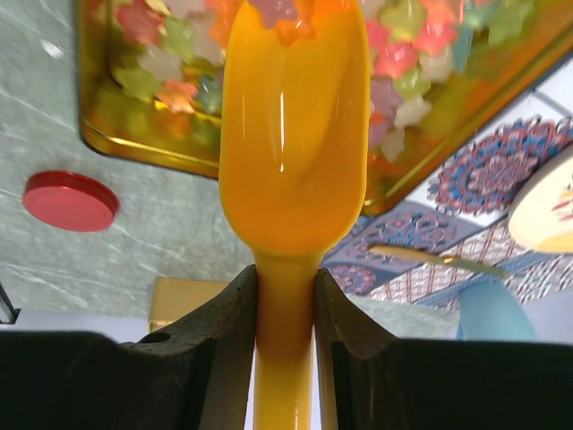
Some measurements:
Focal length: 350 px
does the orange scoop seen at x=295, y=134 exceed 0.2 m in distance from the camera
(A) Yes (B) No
(B) No

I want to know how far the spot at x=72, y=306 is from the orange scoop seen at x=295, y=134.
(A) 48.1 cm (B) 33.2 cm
(A) 48.1 cm

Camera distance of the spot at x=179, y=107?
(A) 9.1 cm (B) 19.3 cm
(B) 19.3 cm

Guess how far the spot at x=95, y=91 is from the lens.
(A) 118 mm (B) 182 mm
(B) 182 mm

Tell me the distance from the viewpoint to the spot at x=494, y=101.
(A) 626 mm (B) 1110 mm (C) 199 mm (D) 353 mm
(C) 199 mm

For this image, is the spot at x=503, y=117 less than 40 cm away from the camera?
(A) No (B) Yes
(B) Yes

